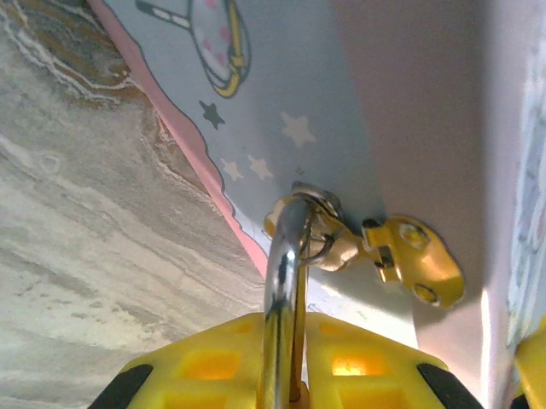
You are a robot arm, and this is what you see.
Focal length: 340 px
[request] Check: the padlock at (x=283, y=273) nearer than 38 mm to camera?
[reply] no
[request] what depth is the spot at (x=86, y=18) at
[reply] roughly 69 mm
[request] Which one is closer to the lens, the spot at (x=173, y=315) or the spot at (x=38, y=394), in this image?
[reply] the spot at (x=38, y=394)
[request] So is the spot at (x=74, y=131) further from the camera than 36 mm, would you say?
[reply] yes
